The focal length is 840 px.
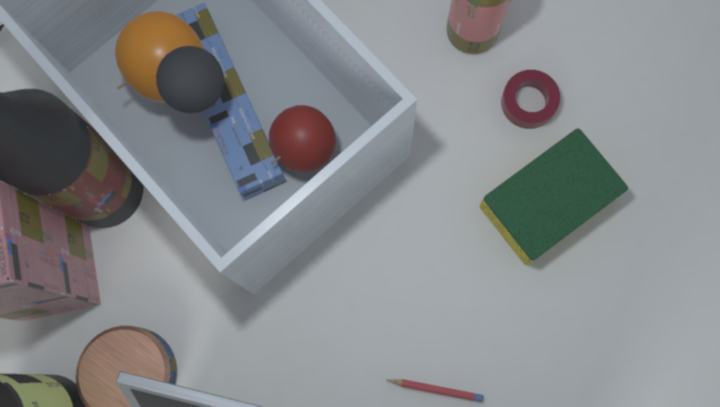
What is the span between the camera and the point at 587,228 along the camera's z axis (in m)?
0.798

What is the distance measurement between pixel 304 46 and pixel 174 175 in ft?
0.581

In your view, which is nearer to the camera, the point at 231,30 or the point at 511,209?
the point at 511,209

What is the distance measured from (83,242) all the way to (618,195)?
494 millimetres

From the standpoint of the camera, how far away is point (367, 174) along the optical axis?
736 mm

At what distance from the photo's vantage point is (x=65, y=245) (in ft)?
2.404

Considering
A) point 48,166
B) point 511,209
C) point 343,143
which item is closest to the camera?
point 48,166

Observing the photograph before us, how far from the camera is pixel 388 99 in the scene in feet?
2.264

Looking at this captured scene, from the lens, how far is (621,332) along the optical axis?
2.550ft

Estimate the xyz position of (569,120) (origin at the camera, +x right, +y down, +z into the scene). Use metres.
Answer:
(0.204, -0.081, 0.820)

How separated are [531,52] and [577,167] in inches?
5.42

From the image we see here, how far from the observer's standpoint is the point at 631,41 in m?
0.835

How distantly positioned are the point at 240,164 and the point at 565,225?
302 millimetres

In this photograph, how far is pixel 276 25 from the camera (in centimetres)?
84.2

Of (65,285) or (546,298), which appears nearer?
(65,285)

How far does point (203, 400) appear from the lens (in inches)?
22.37

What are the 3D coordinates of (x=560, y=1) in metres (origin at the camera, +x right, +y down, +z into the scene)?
(0.202, -0.203, 0.845)

